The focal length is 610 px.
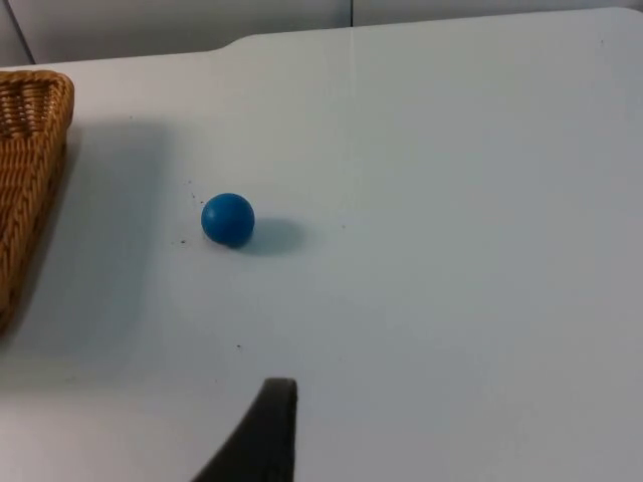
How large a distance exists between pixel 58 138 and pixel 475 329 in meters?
0.366

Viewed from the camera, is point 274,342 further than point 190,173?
No

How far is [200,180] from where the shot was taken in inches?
21.87

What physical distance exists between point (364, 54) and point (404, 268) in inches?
12.76

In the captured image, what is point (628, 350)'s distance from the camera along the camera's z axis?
16.21 inches

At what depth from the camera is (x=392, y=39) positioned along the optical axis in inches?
28.03

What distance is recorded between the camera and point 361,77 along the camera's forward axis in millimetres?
660

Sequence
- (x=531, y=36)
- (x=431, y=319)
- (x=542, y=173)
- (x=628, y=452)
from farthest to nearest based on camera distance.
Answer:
(x=531, y=36) → (x=542, y=173) → (x=431, y=319) → (x=628, y=452)

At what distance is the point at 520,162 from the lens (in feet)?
1.817

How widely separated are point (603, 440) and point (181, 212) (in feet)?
1.185

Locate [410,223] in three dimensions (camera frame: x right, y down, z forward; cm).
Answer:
(7.4, -2.9, 50.6)

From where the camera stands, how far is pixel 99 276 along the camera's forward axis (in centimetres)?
48.1

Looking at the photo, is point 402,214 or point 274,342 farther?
point 402,214

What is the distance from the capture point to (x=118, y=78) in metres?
0.678

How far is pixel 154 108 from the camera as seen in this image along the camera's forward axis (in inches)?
25.01

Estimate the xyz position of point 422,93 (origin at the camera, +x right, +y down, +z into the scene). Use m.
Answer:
(0.105, -0.170, 0.635)

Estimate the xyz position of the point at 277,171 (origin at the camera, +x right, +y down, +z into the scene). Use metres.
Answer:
(-0.039, -0.080, 0.560)

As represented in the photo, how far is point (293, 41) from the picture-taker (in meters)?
0.719

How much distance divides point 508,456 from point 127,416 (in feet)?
0.781

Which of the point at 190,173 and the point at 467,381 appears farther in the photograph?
the point at 190,173

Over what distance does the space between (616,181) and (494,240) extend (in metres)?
0.134

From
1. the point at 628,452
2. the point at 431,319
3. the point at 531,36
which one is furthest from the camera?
the point at 531,36

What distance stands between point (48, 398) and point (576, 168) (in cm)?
46.1
